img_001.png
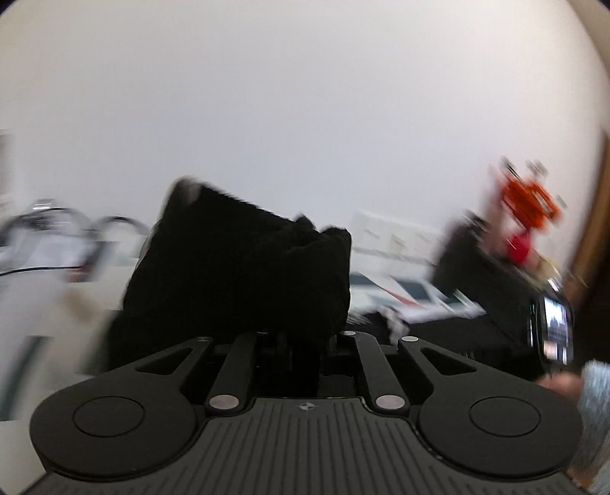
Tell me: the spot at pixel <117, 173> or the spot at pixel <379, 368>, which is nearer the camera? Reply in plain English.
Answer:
The spot at pixel <379, 368> sits closer.
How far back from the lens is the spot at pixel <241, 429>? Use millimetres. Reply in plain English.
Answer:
The spot at pixel <241, 429> sits about 51 millimetres away.
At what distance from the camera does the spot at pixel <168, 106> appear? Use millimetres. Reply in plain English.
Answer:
The depth is 466 millimetres.
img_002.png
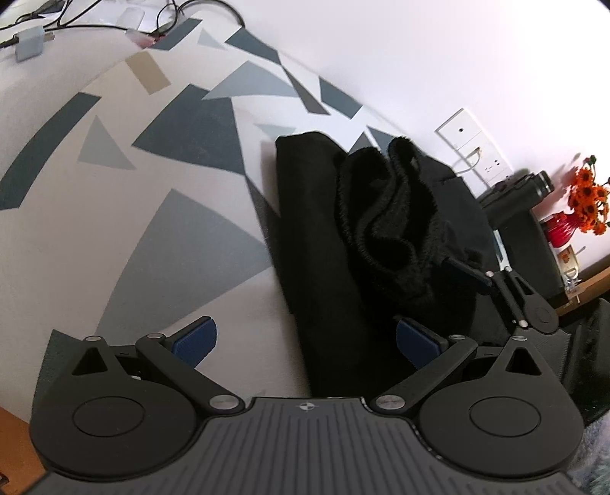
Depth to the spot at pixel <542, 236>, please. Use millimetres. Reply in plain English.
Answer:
The spot at pixel <542, 236> sits about 740 millimetres away.
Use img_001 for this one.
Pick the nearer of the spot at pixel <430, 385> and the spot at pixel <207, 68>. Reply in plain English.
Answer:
The spot at pixel <430, 385>.
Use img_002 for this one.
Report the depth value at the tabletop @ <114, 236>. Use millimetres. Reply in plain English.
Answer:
It's 161 millimetres away.
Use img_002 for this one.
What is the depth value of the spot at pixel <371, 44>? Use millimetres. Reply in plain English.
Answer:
It's roughly 411 millimetres from the lens.
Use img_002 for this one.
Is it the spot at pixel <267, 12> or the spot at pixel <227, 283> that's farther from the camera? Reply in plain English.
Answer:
Farther: the spot at pixel <267, 12>
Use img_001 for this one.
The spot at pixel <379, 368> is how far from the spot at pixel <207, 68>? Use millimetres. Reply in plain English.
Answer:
Straight line: 606 millimetres.
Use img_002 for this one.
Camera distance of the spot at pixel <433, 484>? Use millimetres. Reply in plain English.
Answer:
It's about 34 millimetres away.
